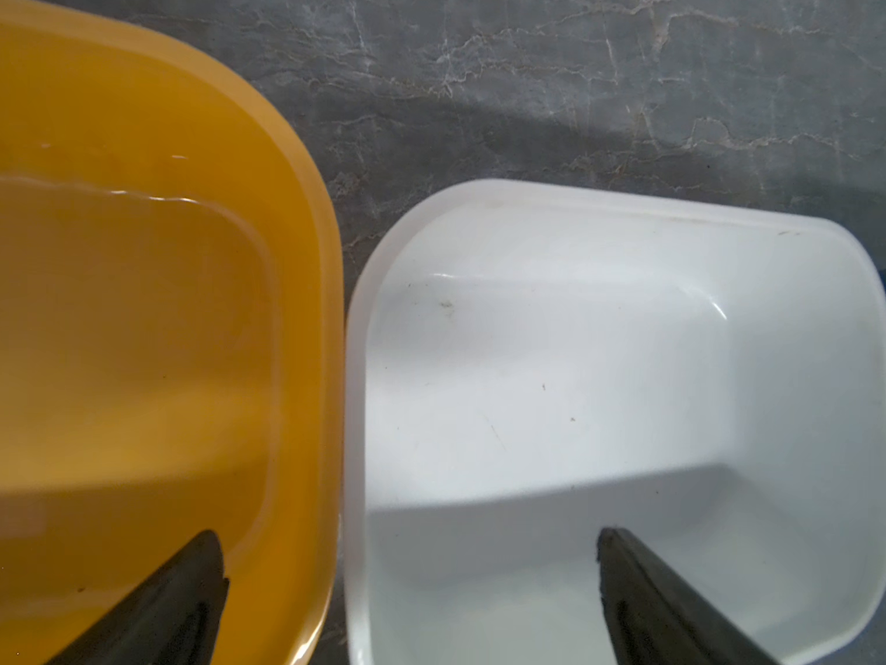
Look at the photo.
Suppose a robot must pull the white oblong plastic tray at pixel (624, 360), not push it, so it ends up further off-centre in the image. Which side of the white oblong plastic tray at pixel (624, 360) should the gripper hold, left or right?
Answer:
right
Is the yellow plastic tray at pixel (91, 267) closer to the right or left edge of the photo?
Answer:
left
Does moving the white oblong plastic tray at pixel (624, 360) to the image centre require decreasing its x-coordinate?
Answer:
yes
